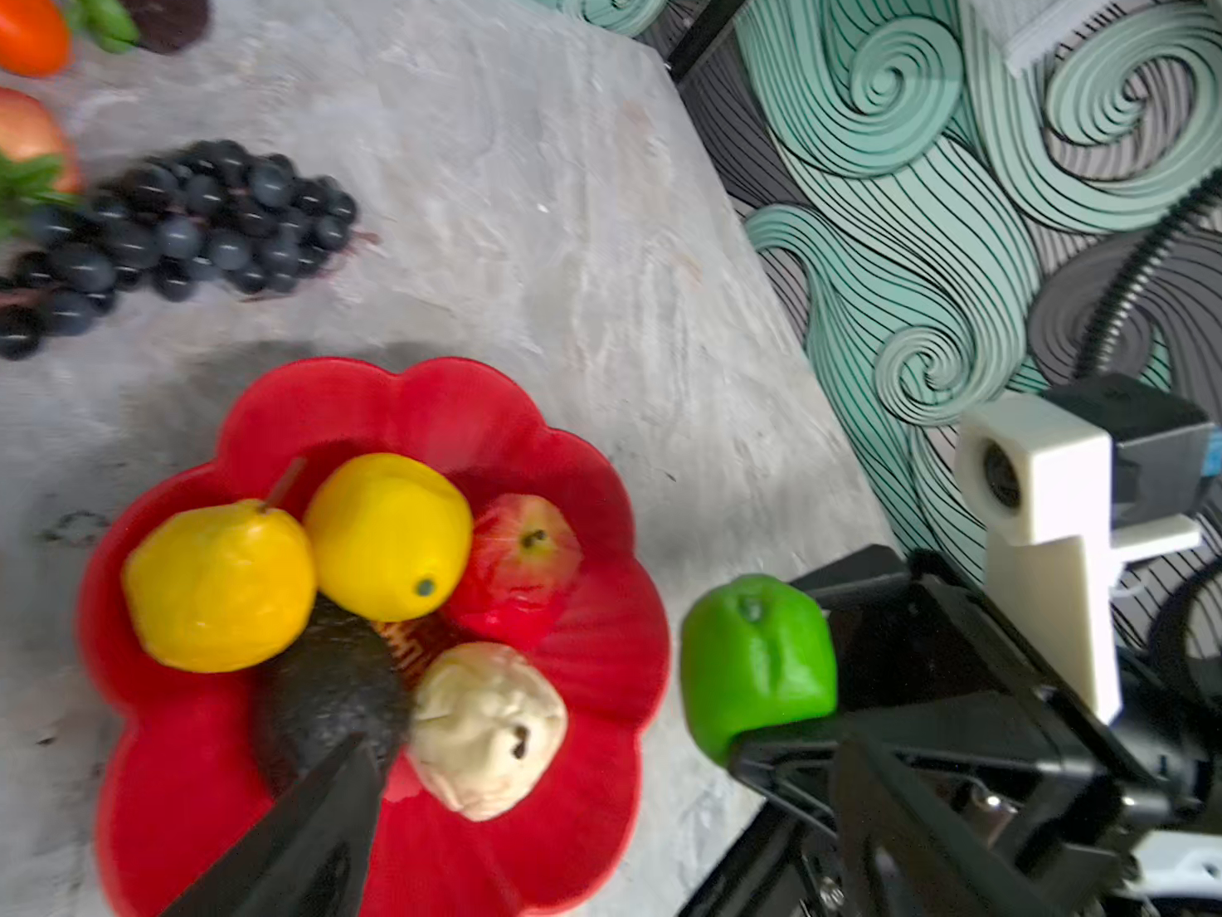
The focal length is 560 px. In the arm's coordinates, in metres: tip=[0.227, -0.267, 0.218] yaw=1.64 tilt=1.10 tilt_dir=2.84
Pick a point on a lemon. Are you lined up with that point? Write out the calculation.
Lemon: at (387, 520)
Where the gripper would land if it went straight down: (316, 770)
Offset right in the image ≈ -0.008 m (measured parallel to the ground, though from here the point appears right of the landing spot)
Offset up in the image ≈ 0.082 m
Image right, in the arm's axes = (cos(yaw), sin(yaw)) = (cos(1.64), sin(1.64)) = (-0.069, 0.998)
Image up, in the arm's axes = (-sin(yaw), cos(yaw)) = (-0.998, -0.069)
Move = offset right · image right + offset up · image up = -0.008 · (-0.069, 0.998) + 0.082 · (-0.998, -0.069) = (-0.081, -0.014) m
Target = tip + move = (0.227, -0.267) + (-0.081, -0.014) = (0.146, -0.281) m
Length of the move = √((-0.081)² + (-0.014)²) = 0.082 m
Lined up (within 0.02 m)? 0.082 ≥ 0.02, so no
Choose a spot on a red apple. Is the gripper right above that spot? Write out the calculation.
Red apple: at (508, 600)
Where the gripper would land if it went straight down: (316, 770)
Offset right in the image ≈ 0.052 m
Offset up in the image ≈ 0.063 m
Image right, in the arm's axes = (cos(yaw), sin(yaw)) = (cos(1.64), sin(1.64)) = (-0.069, 0.998)
Image up, in the arm's axes = (-sin(yaw), cos(yaw)) = (-0.998, -0.069)
Move = offset right · image right + offset up · image up = 0.052 · (-0.069, 0.998) + 0.063 · (-0.998, -0.069) = (-0.066, 0.048) m
Target = tip + move = (0.227, -0.267) + (-0.066, 0.048) = (0.161, -0.219) m
Length of the move = √((-0.066)² + 0.048²) = 0.082 m
Lined up (within 0.02 m)? 0.082 ≥ 0.02, so no
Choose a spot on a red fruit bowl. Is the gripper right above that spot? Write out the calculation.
Red fruit bowl: at (326, 410)
Where the gripper would land if it went straight down: (316, 770)
Offset right in the image ≈ -0.035 m
Offset up in the image ≈ 0.140 m
Image right, in the arm's axes = (cos(yaw), sin(yaw)) = (cos(1.64), sin(1.64)) = (-0.069, 0.998)
Image up, in the arm's axes = (-sin(yaw), cos(yaw)) = (-0.998, -0.069)
Move = offset right · image right + offset up · image up = -0.035 · (-0.069, 0.998) + 0.140 · (-0.998, -0.069) = (-0.137, -0.045) m
Target = tip + move = (0.227, -0.267) + (-0.137, -0.045) = (0.090, -0.312) m
Length of the move = √((-0.137)² + (-0.045)²) = 0.144 m
Lined up (within 0.02 m)? 0.144 ≥ 0.02, so no
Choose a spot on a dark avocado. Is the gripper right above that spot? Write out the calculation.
Dark avocado: at (331, 686)
Where the gripper would land if it went straight down: (316, 770)
Offset right in the image ≈ -0.012 m (measured parallel to the ground, though from here the point appears right of the landing spot)
Offset up in the image ≈ 0.026 m
Image right, in the arm's axes = (cos(yaw), sin(yaw)) = (cos(1.64), sin(1.64)) = (-0.069, 0.998)
Image up, in the arm's axes = (-sin(yaw), cos(yaw)) = (-0.998, -0.069)
Move = offset right · image right + offset up · image up = -0.012 · (-0.069, 0.998) + 0.026 · (-0.998, -0.069) = (-0.025, -0.014) m
Target = tip + move = (0.227, -0.267) + (-0.025, -0.014) = (0.202, -0.281) m
Length of the move = √((-0.025)² + (-0.014)²) = 0.029 m
Lined up (within 0.02 m)? 0.029 ≥ 0.02, so no
